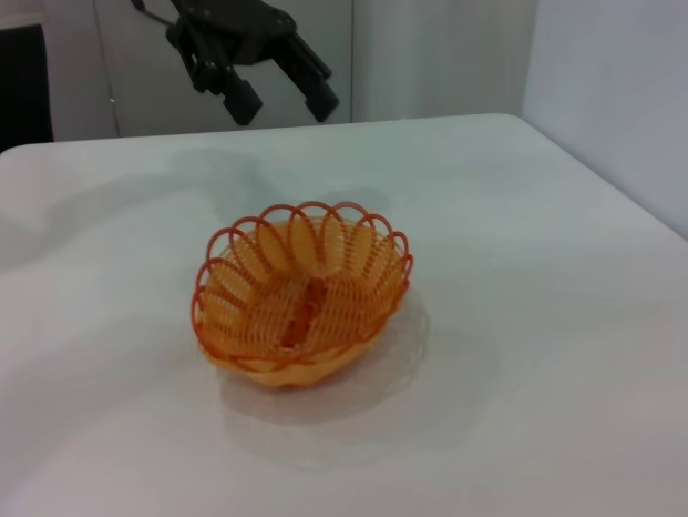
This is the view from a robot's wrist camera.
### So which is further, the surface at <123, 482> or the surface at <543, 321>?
The surface at <543, 321>

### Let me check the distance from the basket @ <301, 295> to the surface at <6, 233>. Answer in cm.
28.4 centimetres

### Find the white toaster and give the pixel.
White toaster not visible

